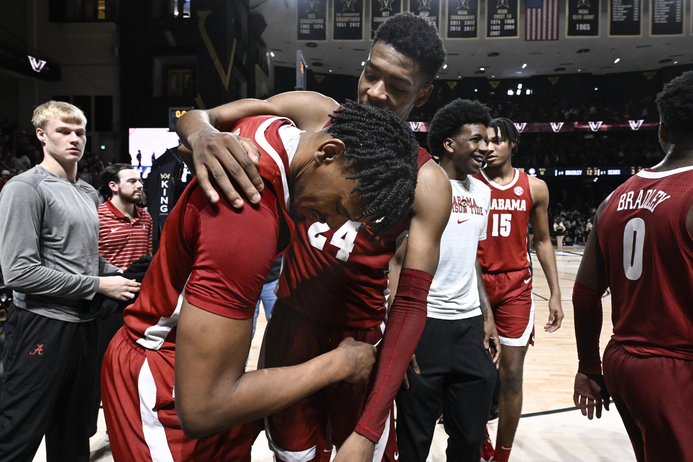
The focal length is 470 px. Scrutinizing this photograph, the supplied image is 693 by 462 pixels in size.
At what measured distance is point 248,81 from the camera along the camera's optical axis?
661 inches

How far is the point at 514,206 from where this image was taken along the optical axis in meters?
3.28

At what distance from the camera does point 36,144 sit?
48.0ft

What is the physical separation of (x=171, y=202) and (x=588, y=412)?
4.98 metres

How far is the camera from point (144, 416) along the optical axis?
1135 millimetres

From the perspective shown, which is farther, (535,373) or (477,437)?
(535,373)

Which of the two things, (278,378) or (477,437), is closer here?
(278,378)

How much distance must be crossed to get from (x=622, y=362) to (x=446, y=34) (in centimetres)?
984

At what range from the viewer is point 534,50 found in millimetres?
18891

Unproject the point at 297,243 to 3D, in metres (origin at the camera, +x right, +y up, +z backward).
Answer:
(-0.15, -0.04, -1.42)

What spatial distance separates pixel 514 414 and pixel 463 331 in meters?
0.86

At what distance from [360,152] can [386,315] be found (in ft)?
2.68

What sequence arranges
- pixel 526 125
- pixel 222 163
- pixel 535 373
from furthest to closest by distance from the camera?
1. pixel 526 125
2. pixel 535 373
3. pixel 222 163

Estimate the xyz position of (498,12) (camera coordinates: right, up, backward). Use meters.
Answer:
(3.22, 4.65, -10.09)

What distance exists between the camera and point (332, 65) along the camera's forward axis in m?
20.9

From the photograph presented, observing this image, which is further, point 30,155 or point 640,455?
point 30,155

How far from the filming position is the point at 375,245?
1396 mm

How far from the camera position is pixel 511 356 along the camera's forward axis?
2.98 meters

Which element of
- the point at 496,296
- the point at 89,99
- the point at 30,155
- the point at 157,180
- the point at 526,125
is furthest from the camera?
the point at 526,125

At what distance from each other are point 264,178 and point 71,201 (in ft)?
5.69

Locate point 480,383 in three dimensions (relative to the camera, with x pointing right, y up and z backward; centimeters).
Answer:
(64, -72, -226)

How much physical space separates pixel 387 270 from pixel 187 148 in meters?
0.71

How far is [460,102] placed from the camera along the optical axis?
288cm
